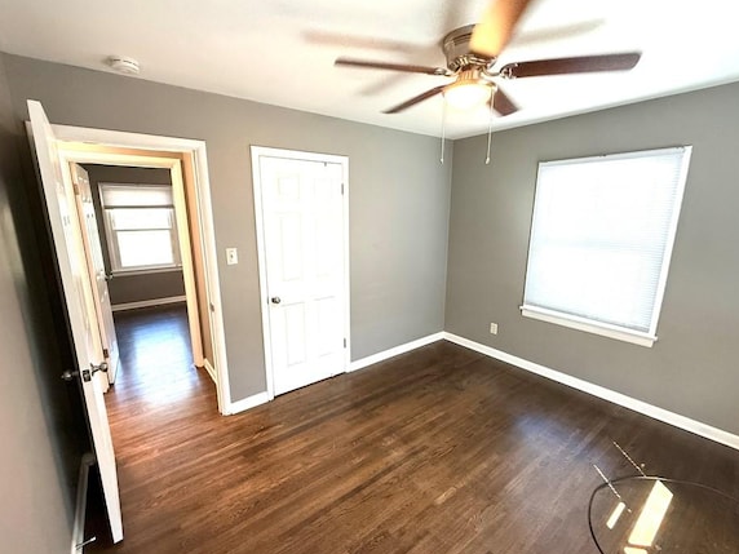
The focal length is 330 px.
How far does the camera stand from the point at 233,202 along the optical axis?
2.40 metres

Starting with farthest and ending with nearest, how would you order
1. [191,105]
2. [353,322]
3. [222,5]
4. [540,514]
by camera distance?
[353,322] → [191,105] → [540,514] → [222,5]

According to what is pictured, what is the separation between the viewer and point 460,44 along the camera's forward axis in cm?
146

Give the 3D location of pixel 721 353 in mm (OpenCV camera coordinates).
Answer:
(2411, 526, 2319)

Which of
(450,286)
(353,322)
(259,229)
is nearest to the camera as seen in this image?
(259,229)

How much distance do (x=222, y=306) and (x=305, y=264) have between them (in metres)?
0.77

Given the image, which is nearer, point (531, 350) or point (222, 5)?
point (222, 5)

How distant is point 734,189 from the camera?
2171mm

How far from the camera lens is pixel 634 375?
2713 mm

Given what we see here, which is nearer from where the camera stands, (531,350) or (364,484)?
(364,484)

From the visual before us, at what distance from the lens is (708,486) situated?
6.55 feet

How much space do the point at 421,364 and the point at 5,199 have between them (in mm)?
3267

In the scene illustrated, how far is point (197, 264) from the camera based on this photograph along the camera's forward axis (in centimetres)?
309

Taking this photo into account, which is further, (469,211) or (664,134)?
(469,211)

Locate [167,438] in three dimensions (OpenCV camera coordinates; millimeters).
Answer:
(-1463, 1169, 2332)

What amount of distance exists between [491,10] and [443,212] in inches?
112

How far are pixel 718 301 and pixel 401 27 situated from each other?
8.84 feet

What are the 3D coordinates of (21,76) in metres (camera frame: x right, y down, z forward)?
(-1.76, -1.01, 1.64)

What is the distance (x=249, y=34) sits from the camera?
59.4 inches

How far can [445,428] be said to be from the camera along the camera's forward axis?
249 centimetres

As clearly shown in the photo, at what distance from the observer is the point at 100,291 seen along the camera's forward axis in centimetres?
313

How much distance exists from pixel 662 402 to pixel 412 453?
2018 millimetres

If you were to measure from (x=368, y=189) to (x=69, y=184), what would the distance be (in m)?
2.36
